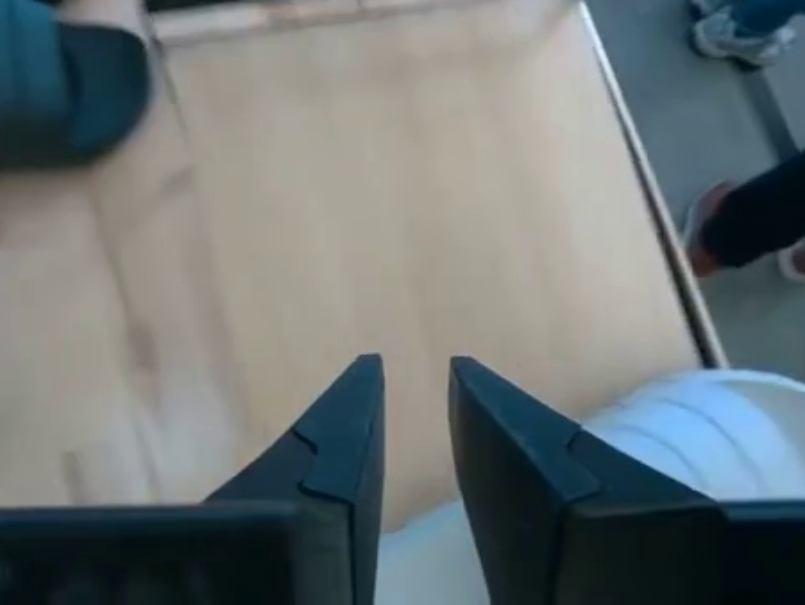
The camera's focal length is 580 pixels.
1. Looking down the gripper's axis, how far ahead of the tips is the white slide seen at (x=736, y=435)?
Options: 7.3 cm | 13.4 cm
7.3 cm
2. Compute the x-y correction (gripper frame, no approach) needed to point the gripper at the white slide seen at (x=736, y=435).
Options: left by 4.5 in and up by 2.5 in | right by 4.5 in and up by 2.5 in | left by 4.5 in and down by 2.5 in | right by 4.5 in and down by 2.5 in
right by 4.5 in and down by 2.5 in
